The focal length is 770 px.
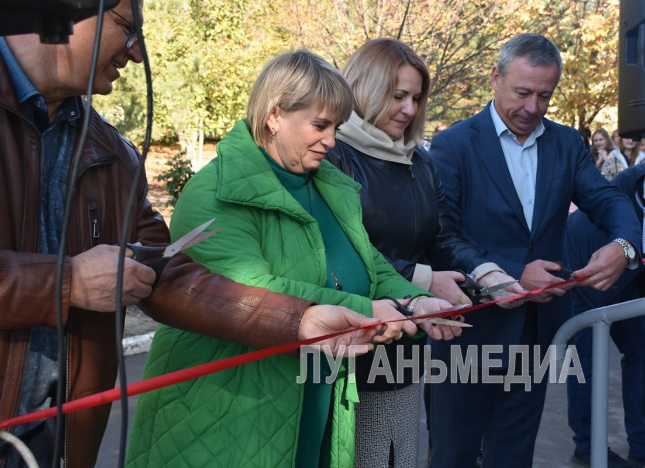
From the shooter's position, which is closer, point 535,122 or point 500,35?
point 535,122

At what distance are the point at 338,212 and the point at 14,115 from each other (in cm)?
119

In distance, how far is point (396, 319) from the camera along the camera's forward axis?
2.45 metres

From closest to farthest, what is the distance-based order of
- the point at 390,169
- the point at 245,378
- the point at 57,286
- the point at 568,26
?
1. the point at 57,286
2. the point at 245,378
3. the point at 390,169
4. the point at 568,26

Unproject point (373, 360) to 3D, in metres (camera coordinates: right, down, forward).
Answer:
(0.21, 0.50, 3.07)

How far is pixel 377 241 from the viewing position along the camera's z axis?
320 centimetres

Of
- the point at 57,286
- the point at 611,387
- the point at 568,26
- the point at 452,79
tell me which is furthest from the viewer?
the point at 568,26

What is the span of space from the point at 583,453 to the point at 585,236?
1434 millimetres

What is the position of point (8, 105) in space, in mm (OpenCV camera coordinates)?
(-789, -323, 1928)

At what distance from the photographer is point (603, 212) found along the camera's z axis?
12.5 feet

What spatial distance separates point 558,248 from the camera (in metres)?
3.84

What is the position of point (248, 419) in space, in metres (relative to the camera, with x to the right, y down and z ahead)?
(-0.23, 0.57, 2.35)

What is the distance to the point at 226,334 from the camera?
7.27ft

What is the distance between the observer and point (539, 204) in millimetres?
3725

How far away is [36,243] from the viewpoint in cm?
201

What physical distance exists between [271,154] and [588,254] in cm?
290

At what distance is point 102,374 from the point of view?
7.27 feet

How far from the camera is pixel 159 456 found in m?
2.40

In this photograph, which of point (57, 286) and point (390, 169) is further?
point (390, 169)

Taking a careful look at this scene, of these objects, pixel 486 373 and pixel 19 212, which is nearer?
pixel 19 212

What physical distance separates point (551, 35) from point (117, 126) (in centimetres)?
1005

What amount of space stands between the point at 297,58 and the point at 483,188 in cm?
146

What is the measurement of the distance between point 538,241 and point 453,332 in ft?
3.77
